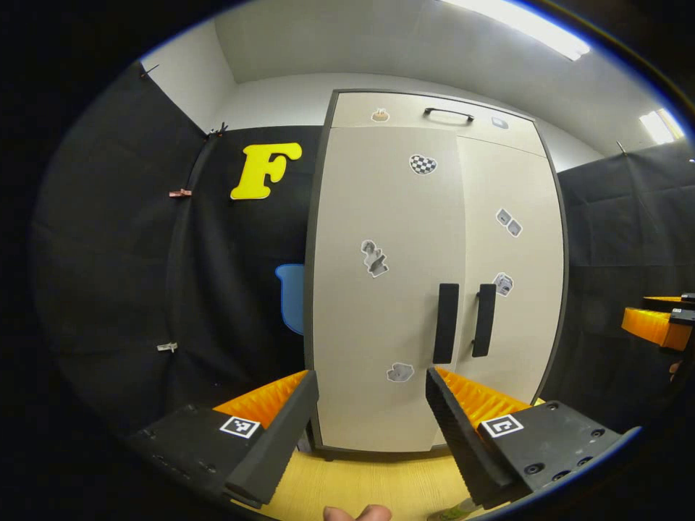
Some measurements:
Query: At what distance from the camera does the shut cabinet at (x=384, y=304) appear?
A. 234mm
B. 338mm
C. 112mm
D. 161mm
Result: B
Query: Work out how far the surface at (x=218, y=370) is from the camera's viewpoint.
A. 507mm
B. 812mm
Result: B
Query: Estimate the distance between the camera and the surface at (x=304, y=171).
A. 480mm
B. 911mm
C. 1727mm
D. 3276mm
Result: B
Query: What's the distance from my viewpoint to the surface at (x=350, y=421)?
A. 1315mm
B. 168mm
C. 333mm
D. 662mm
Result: C
